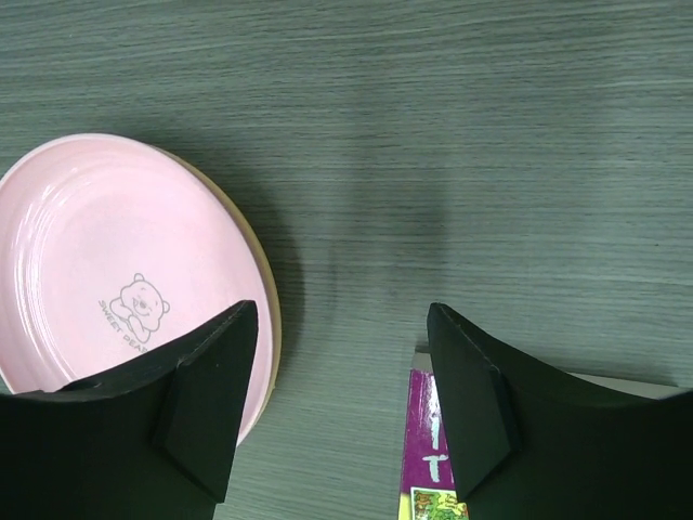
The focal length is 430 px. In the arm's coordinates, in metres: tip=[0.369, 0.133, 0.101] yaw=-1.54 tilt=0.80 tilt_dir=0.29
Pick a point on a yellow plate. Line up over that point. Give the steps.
Yellow plate: pixel (272, 314)
Going straight down, the gripper lands at: (382, 276)
Offset right in the picture ≈ -0.049 m
Offset up in the picture ≈ -0.016 m
Picture right, in the arm's axes = (cos(yaw), sin(yaw)) = (cos(-1.54), sin(-1.54)) = (0.031, -1.000)
Picture up, in the arm's axes = (-sin(yaw), cos(yaw)) = (1.000, 0.031)
Move = offset right × picture right + offset up × picture up = -0.049 × (0.031, -1.000) + (-0.016) × (1.000, 0.031) = (-0.018, 0.049) m
Target = tip + move = (0.369, 0.133) + (-0.018, 0.049) = (0.351, 0.182) m
Distance to move = √((-0.018)² + 0.049²) = 0.052 m
Lined up before the move (within 0.02 m)? 0.052 ≥ 0.02, so no
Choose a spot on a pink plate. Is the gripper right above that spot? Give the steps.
Pink plate: pixel (120, 272)
Going straight down, the gripper lands at: (382, 276)
Offset right in the picture ≈ -0.155 m
Offset up in the picture ≈ -0.001 m
Picture right, in the arm's axes = (cos(yaw), sin(yaw)) = (cos(-1.54), sin(-1.54)) = (0.031, -1.000)
Picture up, in the arm's axes = (-sin(yaw), cos(yaw)) = (1.000, 0.031)
Move = offset right × picture right + offset up × picture up = -0.155 × (0.031, -1.000) + (-0.001) × (1.000, 0.031) = (-0.006, 0.155) m
Target = tip + move = (0.369, 0.133) + (-0.006, 0.155) = (0.363, 0.288) m
Distance to move = √((-0.006)² + 0.155²) = 0.155 m
Lined up (within 0.02 m)? 0.155 ≥ 0.02, so no
